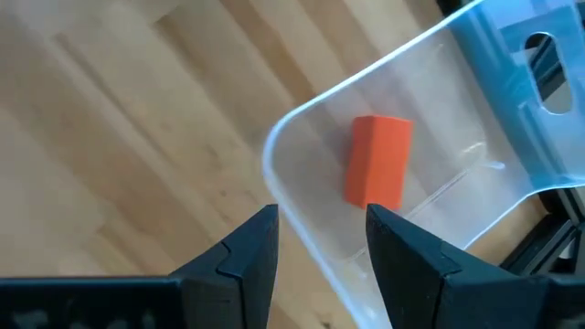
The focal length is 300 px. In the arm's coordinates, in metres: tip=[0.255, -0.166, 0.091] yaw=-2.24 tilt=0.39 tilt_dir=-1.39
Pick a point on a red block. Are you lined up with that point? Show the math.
Red block: pixel (378, 160)
Where the gripper would land: (273, 180)
Offset right in the image ≈ 0.063 m
Offset up in the image ≈ 0.015 m
Image right, in the arm's axes = (cos(yaw), sin(yaw)) = (cos(-2.24), sin(-2.24)) = (-0.620, -0.784)
Image up, in the arm's axes = (-sin(yaw), cos(yaw)) = (0.784, -0.620)
Move = offset right × image right + offset up × image up = 0.063 × (-0.620, -0.784) + 0.015 × (0.784, -0.620) = (-0.027, -0.059) m
Target = tip + move = (0.255, -0.166) + (-0.027, -0.059) = (0.228, -0.225) m
Length of the move = √((-0.027)² + (-0.059)²) = 0.065 m
Lined up (within 0.02 m)? 0.065 ≥ 0.02, so no
